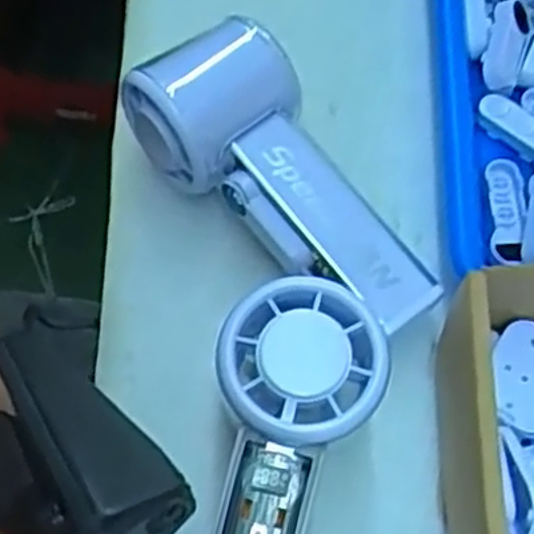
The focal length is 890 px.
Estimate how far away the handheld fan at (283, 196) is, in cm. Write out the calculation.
Edges: (190, 39), (390, 335)
True span ~ 14.5 cm
Span in the image = sqrt((390 - 190)**2 + (335 - 39)**2) = 357 px
Depth = focal length * true span / span in the image = 890 * 14.5 / 357 = 36.1 cm
